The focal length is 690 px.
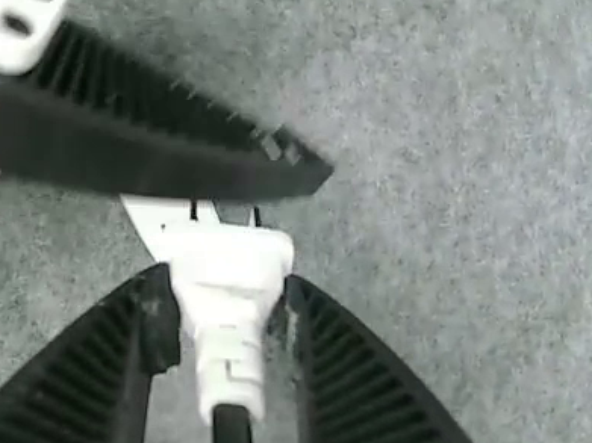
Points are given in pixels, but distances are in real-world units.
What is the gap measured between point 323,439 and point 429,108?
24.5 cm

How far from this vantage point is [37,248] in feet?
0.870

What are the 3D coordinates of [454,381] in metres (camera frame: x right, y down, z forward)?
(0.074, 0.075, 0.335)

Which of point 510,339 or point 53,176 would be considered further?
point 510,339

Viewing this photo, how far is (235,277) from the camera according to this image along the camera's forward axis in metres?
0.128

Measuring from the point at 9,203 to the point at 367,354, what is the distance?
0.645ft

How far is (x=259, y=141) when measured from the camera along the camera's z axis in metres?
0.128

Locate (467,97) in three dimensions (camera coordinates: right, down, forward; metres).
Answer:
(0.079, -0.058, 0.323)

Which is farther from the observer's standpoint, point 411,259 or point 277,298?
point 411,259

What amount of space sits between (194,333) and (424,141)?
216 mm

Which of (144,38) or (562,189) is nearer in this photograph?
(144,38)

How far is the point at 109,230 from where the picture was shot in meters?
0.274

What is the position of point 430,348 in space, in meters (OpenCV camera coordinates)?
(0.062, 0.059, 0.329)

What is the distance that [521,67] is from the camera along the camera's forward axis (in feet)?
1.089

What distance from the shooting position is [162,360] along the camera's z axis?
4.62 inches

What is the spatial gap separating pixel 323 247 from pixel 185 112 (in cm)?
19.0

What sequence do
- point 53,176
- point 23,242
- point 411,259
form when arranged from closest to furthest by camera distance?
1. point 53,176
2. point 23,242
3. point 411,259

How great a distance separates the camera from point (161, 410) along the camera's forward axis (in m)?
0.289

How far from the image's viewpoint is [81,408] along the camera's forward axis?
9.3cm

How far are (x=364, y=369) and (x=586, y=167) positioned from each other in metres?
0.282

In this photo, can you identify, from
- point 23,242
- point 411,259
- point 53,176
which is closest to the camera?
point 53,176

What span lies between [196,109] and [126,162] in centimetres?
1.8

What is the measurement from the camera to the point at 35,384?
0.308 feet
